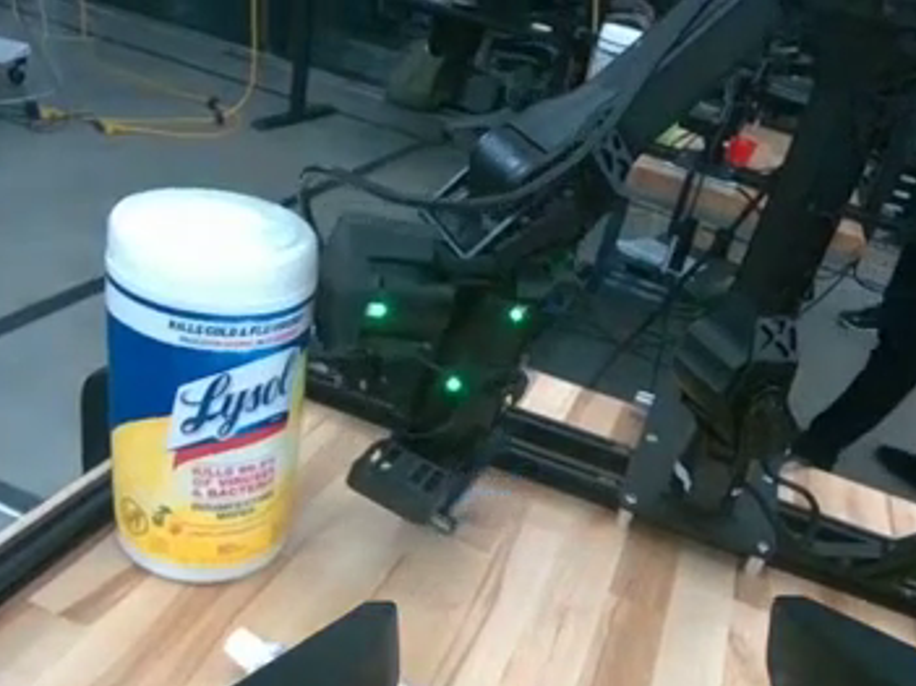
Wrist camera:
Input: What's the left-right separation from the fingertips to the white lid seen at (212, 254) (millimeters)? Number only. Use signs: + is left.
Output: 161
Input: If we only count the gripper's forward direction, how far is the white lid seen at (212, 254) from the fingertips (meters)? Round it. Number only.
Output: 0.33
